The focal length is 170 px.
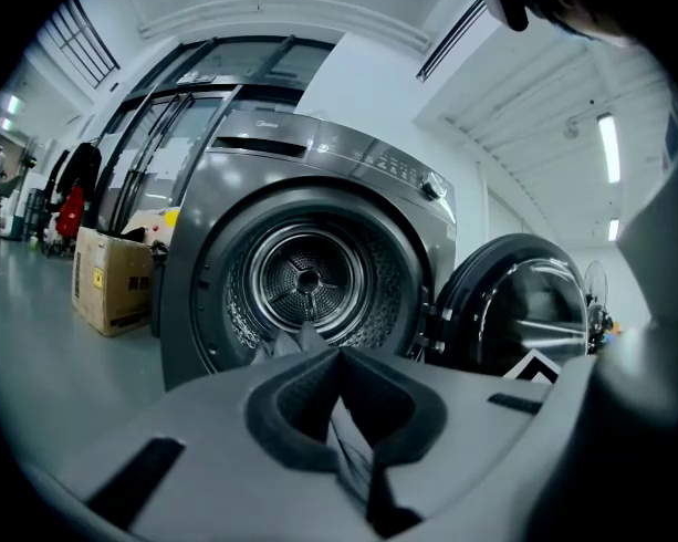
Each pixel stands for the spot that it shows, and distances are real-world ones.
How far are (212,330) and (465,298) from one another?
0.464m

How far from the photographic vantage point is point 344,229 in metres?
0.738

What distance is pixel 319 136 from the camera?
26.4cm

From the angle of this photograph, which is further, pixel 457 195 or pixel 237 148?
pixel 457 195

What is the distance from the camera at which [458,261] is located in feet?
4.931

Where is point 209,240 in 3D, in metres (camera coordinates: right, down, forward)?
(-0.213, -0.049, 0.232)

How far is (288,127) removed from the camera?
252mm

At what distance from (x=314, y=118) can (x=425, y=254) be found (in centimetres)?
36.7

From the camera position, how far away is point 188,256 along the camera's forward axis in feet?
0.720

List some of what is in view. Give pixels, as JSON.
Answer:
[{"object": "cardboard box", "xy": [112, 277]}]

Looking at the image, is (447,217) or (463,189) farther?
(463,189)

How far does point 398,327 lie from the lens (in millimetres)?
356

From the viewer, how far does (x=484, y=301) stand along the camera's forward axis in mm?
267

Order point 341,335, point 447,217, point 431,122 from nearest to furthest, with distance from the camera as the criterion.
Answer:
1. point 447,217
2. point 341,335
3. point 431,122

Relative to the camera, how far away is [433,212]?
332mm

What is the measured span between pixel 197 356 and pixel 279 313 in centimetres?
50.2

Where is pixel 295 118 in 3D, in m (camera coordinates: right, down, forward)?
(-0.086, -0.305, 0.257)

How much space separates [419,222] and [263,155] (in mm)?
326
